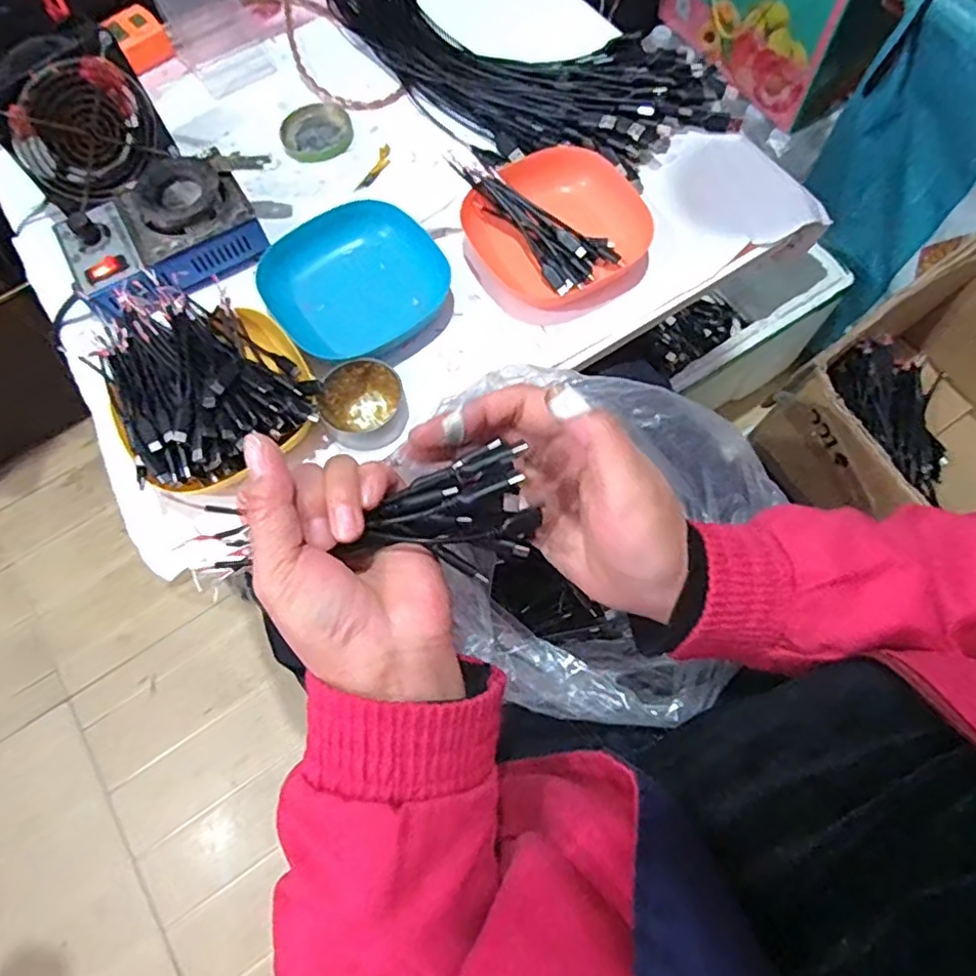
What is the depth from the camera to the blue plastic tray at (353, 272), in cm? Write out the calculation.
Opposite edges: (285, 331), (429, 234)
True span across the view ≈ 14.1 cm
Span in the image = √((429 - 285)² + (331 - 234)²) = 174 px
Focal length ≈ 640 px
Depth = focal length × true span / span in the image = 640 × 14.1 / 174 = 51.9 cm
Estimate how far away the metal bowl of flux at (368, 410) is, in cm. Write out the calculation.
Opposite edges: (362, 358), (362, 451)
True span across the view ≈ 7.0 cm
Span in the image = 451 - 358 = 93 px
Depth = focal length × true span / span in the image = 640 × 7.0 / 93 = 48.2 cm
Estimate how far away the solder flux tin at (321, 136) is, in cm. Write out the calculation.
Opposite edges: (279, 132), (353, 132)
True span across the view ≈ 7.0 cm
Span in the image = 353 - 279 = 74 px
Depth = focal length × true span / span in the image = 640 × 7.0 / 74 = 60.5 cm
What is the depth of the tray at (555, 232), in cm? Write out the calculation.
Opposite edges: (516, 161), (582, 295)
True span across the view ≈ 12.5 cm
Span in the image = √((582 - 516)² + (295 - 161)²) = 149 px
Depth = focal length × true span / span in the image = 640 × 12.5 / 149 = 53.7 cm
